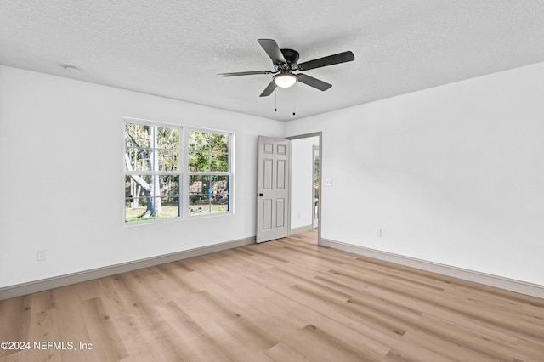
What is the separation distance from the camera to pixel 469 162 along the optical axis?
3340mm

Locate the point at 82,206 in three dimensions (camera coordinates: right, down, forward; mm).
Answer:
(-2442, 322, 3305)

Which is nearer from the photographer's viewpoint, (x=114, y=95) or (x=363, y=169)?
(x=114, y=95)

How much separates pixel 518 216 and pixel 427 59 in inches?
83.1

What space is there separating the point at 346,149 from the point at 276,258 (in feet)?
7.59

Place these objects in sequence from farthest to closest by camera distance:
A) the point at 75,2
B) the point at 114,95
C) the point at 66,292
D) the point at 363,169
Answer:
the point at 363,169, the point at 114,95, the point at 66,292, the point at 75,2

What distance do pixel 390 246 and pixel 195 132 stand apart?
375cm

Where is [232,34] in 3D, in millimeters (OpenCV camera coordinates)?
(-350, -1299, 2277)

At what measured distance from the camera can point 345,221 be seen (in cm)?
470

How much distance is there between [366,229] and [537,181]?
219cm

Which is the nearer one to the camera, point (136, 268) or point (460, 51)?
point (460, 51)

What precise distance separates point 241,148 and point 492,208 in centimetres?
392

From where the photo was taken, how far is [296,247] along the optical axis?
4.92 m

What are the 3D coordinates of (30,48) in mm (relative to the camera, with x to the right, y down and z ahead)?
(-2341, -1288, 2488)

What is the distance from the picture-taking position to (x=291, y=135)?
5.76m

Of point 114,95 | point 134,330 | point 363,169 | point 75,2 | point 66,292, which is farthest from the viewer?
point 363,169

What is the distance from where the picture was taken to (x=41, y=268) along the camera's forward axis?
304 centimetres

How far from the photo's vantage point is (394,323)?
2.35 m

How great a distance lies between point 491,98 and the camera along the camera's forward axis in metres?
3.17

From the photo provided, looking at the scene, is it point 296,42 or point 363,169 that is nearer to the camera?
point 296,42

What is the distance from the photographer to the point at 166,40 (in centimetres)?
239

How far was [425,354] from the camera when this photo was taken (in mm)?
1939

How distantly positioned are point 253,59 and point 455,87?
2.74 meters
